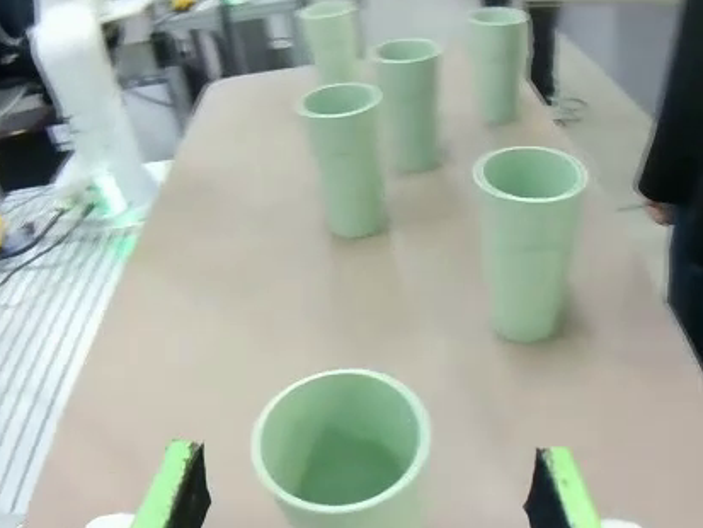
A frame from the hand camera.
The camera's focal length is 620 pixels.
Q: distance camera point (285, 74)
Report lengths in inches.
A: 47.1 in or so.
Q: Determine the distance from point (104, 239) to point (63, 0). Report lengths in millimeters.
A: That's roughly 428 mm.
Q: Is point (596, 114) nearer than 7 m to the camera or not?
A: Yes
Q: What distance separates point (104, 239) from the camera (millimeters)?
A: Estimated at 1043 mm.
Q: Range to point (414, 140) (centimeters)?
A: 78.7 cm or so.
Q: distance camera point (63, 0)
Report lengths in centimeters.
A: 86.8 cm.
